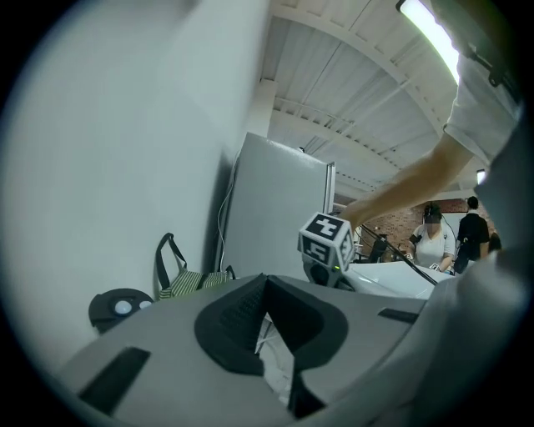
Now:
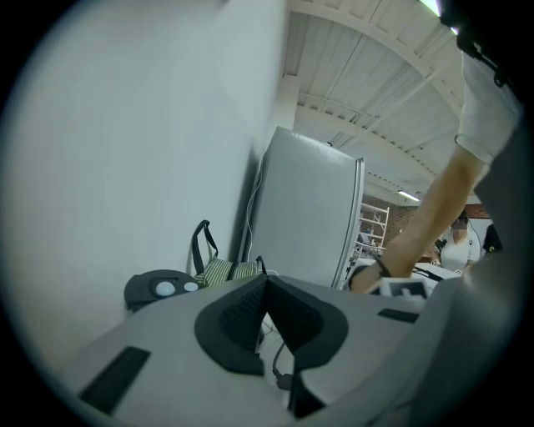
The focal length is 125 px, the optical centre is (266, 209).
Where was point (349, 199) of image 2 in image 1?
[320, 202]
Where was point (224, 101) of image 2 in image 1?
[187, 110]
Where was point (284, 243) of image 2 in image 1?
[257, 250]
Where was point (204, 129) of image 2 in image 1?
[162, 141]
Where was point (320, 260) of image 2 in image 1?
[295, 264]
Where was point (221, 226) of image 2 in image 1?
[190, 237]
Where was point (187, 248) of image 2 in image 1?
[151, 263]
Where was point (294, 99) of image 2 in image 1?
[270, 104]
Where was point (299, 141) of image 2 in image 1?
[269, 147]
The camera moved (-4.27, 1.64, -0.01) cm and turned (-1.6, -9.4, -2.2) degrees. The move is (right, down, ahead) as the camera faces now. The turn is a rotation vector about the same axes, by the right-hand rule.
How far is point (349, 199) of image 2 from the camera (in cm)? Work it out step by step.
Same point in image 1: (320, 202)
Lens distortion: too large to triangulate
Depth by eye ≈ 66.1 cm
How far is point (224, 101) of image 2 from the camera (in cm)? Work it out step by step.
Same point in image 1: (187, 110)
Lens distortion: too large to triangulate
Depth by eye ≈ 25.9 cm
